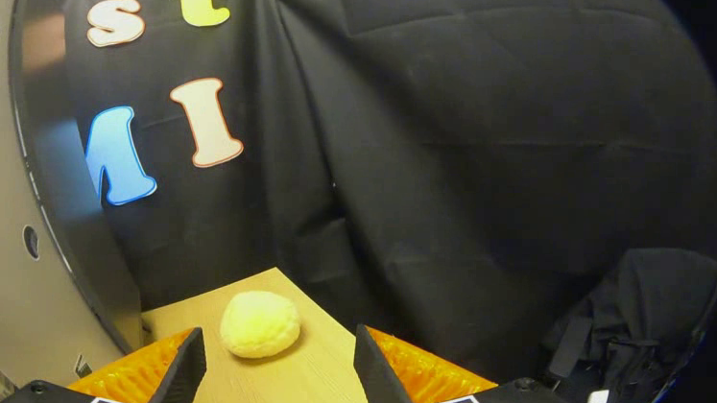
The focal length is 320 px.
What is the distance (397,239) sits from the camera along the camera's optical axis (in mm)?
897

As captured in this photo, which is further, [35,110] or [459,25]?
[459,25]

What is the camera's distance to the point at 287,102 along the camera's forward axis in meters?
0.91

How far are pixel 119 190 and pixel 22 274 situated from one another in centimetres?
59.0

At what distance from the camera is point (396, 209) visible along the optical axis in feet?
2.87

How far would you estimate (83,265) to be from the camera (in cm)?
28.2

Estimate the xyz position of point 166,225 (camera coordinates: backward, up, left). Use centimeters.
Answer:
(-74.0, -7.6, 53.5)

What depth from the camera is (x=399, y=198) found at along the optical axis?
0.86 metres

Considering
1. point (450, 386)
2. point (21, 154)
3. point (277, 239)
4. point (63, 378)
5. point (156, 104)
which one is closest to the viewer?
point (450, 386)

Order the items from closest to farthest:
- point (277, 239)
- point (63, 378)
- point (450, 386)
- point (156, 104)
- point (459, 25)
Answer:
1. point (450, 386)
2. point (63, 378)
3. point (459, 25)
4. point (156, 104)
5. point (277, 239)

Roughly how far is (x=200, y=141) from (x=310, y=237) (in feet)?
1.64

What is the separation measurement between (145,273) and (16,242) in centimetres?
64.2

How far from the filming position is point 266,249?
0.96 m

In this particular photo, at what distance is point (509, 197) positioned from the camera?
69.3 centimetres

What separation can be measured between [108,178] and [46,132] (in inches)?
16.82

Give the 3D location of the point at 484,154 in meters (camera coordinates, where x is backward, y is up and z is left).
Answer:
(-0.694, 0.127, -0.310)

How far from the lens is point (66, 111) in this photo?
1.180ft

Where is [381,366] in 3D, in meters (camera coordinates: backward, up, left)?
(-0.108, -0.074, -0.013)

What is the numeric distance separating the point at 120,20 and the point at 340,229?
3.532 feet

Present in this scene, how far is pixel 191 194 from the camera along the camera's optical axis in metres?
0.78

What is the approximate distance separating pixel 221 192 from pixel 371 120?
19.68 inches

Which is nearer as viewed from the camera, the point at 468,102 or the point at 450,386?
the point at 450,386

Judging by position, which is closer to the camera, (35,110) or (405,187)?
(35,110)
